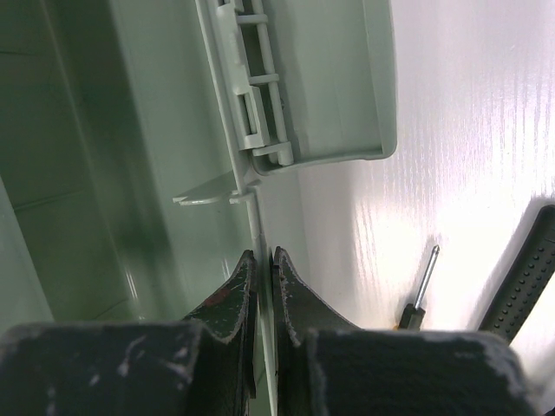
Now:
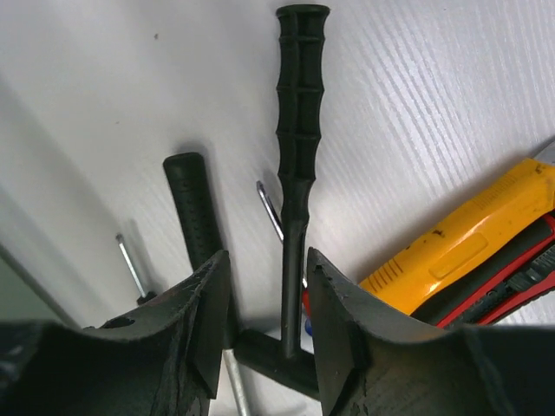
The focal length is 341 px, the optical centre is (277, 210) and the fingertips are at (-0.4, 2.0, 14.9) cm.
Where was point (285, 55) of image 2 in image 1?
out of view
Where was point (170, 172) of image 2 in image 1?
[548, 220]
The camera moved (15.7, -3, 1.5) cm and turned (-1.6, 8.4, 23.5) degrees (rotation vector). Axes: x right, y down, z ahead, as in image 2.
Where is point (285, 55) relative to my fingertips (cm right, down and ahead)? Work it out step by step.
In image 1: out of view, so can't triangulate
Depth by eye ~ 14.4 cm
Right of the camera = (x - centre x) * depth / focal length = (285 - 277) * 14.4 / 341 = 0.3 cm
Down from the camera = (y - centre y) * depth / focal length = (55 - 210) * 14.4 / 341 = -6.5 cm
Offset = (right, down, depth) - fingertips = (0.3, -6.5, 14.4) - (-0.4, 2.0, 14.9) = (0.7, -8.5, -0.5) cm
Between the fingers? no
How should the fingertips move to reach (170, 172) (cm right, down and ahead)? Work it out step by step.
In image 1: (548, 220)
Lens distortion: small
Without the rotation = (548, 220) rotated by (1.6, -8.4, -23.5) degrees = (458, 121)
Parallax in x = 458 - 170 = 288 px
Pixels from centre = 458 - 277 = 181 px
Depth = (focal length * move right - pixels from centre * move ahead) / parallax = (341 * 15.7 - 181 * 1.5) / 288 = (5353.7 - 271.5) / 288 = 5082.2 / 288 = 17.6 cm
Right of the camera = (x - centre x) * depth / focal length = (170 - 277) * 17.6 / 341 = -5.5 cm
Down from the camera = (y - centre y) * depth / focal length = (172 - 210) * 17.6 / 341 = -2.0 cm
Offset = (right, down, depth) - fingertips = (-5.5, -2.0, 17.6) - (-0.4, 2.0, 14.9) = (-5.1, -4.0, 2.7) cm
Between the fingers? no
